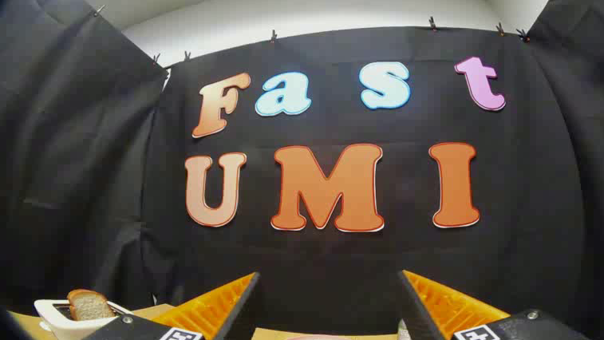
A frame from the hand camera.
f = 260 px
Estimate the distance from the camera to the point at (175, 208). 104.8 centimeters
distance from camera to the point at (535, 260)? 51.7 centimeters
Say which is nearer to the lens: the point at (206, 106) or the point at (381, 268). the point at (381, 268)
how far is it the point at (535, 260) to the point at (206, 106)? 149.4 centimeters
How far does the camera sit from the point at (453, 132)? 73.4 centimeters
